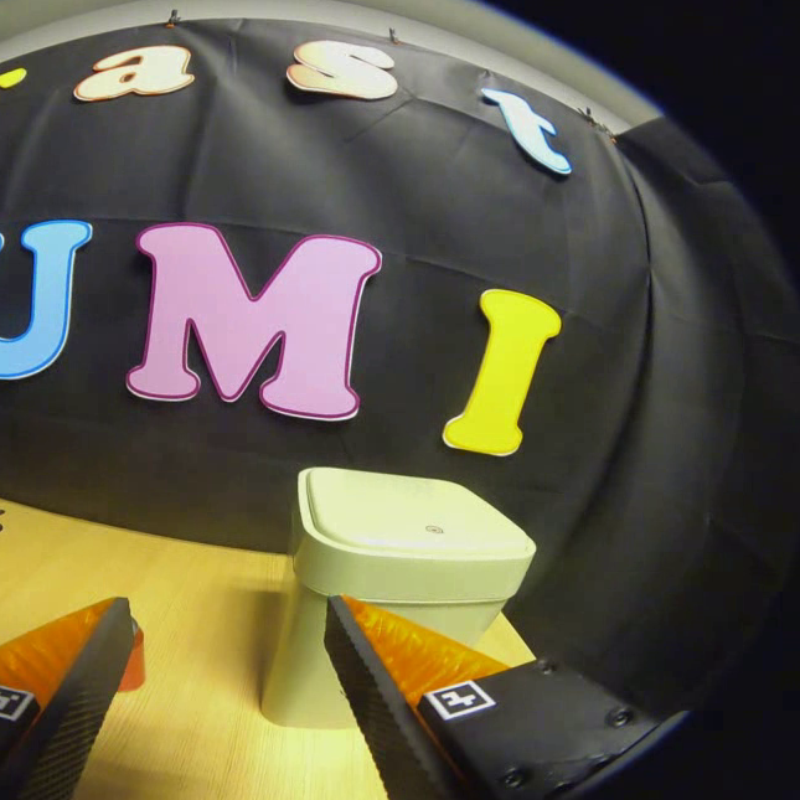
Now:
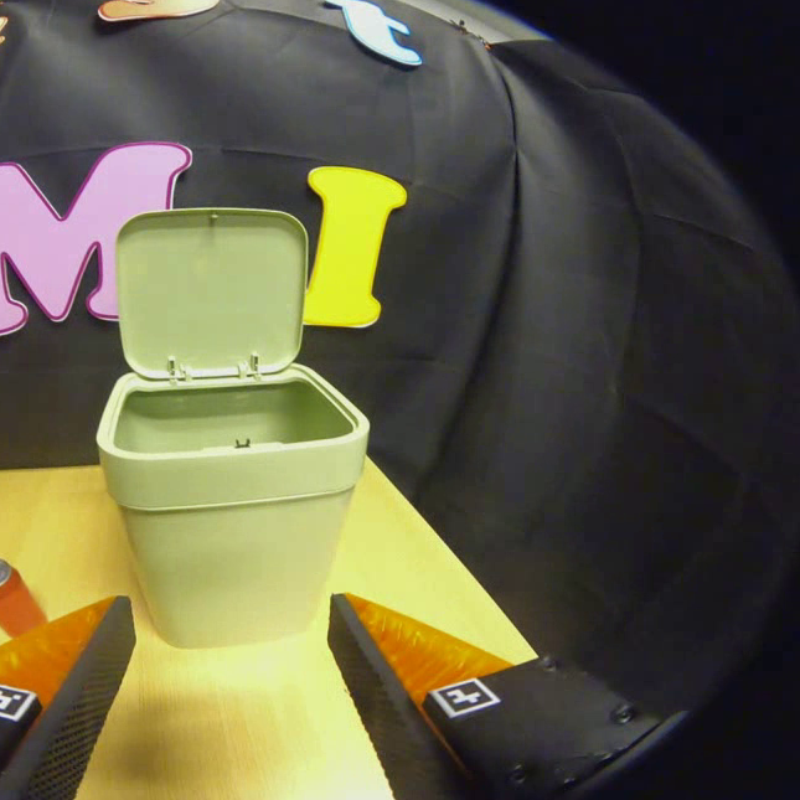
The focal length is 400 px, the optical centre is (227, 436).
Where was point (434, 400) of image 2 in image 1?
[550, 529]
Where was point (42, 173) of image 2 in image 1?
[239, 245]
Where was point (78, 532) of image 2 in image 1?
[189, 606]
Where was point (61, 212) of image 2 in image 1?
[253, 292]
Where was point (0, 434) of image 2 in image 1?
[132, 493]
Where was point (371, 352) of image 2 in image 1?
[504, 481]
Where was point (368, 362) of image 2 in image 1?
[499, 490]
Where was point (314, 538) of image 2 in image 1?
hidden
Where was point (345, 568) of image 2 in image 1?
hidden
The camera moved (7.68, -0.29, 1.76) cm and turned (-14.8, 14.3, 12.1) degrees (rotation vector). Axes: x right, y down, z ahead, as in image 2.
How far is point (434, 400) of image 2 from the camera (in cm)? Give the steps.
Match in image 1: (550, 529)
Lens distortion: too large to triangulate
Depth by eye ≈ 75.4 cm
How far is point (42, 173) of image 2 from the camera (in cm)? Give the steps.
Match in image 1: (239, 245)
Lens distortion: too large to triangulate
Depth by eye ≈ 38.4 cm
